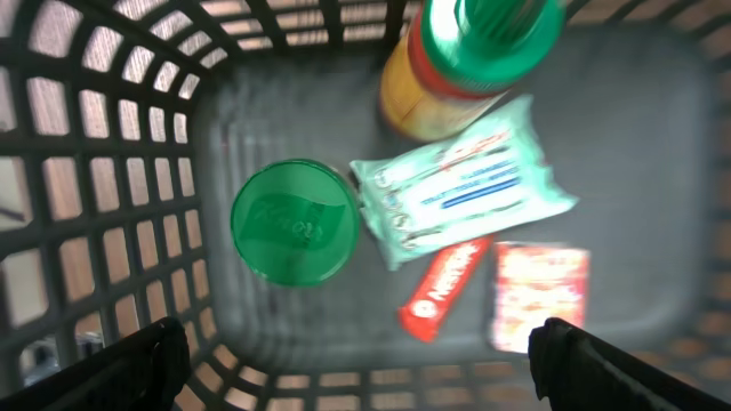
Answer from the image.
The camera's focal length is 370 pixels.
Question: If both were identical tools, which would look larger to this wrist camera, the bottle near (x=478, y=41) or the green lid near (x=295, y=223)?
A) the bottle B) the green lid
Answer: A

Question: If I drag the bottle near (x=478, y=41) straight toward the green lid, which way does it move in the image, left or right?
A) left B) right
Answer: A

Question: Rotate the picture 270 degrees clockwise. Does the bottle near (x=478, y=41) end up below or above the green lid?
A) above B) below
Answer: A

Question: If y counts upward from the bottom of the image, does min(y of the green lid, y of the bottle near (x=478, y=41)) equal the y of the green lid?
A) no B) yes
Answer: B

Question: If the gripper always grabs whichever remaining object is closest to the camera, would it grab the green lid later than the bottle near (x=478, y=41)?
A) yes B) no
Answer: A

